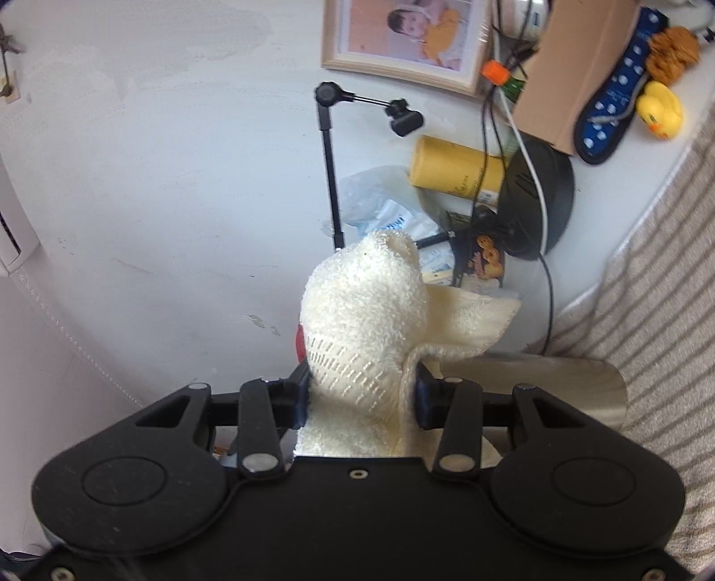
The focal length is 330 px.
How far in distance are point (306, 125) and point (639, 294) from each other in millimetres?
522

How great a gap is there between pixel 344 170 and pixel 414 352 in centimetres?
50.5

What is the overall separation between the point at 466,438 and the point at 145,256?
98.5 cm

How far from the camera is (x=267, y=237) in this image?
71.6 centimetres

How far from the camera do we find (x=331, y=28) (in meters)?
0.36

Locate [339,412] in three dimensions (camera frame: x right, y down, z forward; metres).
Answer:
(-0.006, 0.041, 0.104)

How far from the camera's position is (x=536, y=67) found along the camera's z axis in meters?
0.23

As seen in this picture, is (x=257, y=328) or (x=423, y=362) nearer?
(x=423, y=362)

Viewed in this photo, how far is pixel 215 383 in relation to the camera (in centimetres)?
148.2

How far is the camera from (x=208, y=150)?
555 mm

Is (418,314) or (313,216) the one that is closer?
(418,314)

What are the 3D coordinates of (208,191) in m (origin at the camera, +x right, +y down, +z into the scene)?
(-0.315, -0.203, 0.631)

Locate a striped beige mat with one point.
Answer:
(662, 313)

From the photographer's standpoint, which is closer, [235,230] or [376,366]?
[376,366]

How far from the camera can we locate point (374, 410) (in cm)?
10.4

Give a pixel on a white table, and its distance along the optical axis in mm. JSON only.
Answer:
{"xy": [625, 178], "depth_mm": 223}

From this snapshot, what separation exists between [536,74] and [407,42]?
0.20 m

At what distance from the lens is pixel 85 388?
5.329 feet

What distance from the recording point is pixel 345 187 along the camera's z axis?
491mm
